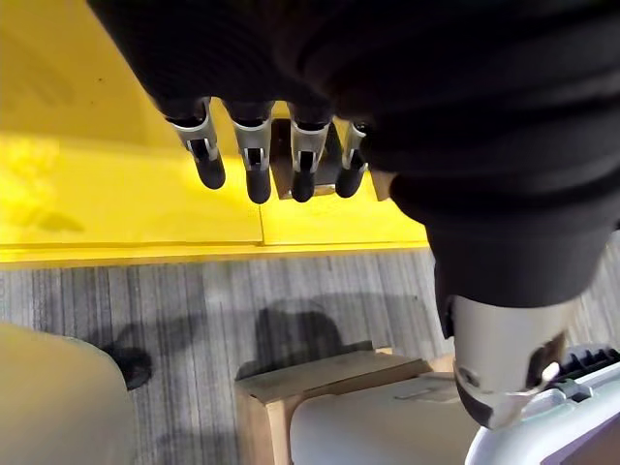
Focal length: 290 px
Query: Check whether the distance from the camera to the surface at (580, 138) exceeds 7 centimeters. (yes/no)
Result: no
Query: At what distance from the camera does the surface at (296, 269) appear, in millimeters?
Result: 608 millimeters
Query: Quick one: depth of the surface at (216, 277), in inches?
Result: 21.2 inches
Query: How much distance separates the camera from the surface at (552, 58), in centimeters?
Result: 3.9 centimeters
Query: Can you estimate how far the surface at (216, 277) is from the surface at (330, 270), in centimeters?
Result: 24.0 centimeters
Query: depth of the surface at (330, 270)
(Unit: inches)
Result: 25.3 inches
